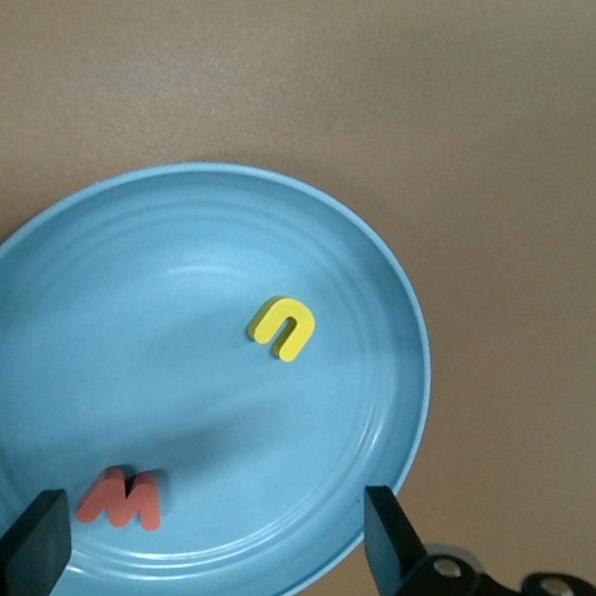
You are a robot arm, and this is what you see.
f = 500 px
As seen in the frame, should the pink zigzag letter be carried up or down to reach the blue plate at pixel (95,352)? up
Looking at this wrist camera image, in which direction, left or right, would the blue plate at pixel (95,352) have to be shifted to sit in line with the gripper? right
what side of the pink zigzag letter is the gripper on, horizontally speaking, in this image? right
